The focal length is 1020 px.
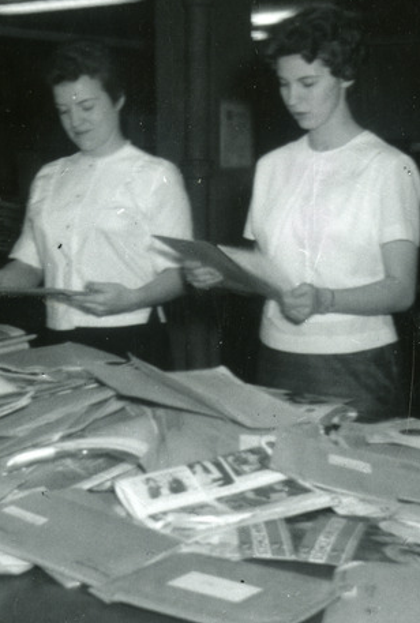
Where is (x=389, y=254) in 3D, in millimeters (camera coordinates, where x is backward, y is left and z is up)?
(-2383, -411, 130)

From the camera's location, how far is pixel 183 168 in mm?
4985

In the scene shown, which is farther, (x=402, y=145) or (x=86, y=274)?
(x=402, y=145)

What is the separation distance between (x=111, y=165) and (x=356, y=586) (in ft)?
5.90

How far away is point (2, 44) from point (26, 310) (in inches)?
57.9

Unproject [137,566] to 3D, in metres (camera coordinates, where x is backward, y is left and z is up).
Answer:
(-1.19, 0.09, -0.30)

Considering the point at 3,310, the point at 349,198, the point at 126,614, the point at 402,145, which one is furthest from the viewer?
the point at 402,145

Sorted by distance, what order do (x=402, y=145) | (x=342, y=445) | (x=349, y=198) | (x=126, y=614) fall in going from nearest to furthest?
(x=126, y=614)
(x=342, y=445)
(x=349, y=198)
(x=402, y=145)

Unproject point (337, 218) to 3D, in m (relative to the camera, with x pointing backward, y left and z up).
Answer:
(-2.44, -0.30, 0.22)

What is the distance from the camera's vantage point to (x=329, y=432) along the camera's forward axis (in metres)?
1.72

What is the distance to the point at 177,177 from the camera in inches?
107

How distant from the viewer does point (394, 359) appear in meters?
2.54

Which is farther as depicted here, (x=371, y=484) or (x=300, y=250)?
(x=300, y=250)

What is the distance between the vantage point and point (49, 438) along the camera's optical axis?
155 centimetres

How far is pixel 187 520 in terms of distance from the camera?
1.32 metres

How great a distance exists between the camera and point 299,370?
253cm

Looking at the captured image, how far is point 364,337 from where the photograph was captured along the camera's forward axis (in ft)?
8.11

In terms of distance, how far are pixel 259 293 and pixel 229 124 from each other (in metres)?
2.95

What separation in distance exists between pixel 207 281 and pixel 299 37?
0.61 m

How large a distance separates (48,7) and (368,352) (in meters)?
3.19

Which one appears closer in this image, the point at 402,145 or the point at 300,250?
the point at 300,250

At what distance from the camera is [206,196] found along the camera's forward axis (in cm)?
500

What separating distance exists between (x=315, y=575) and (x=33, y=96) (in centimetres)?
424
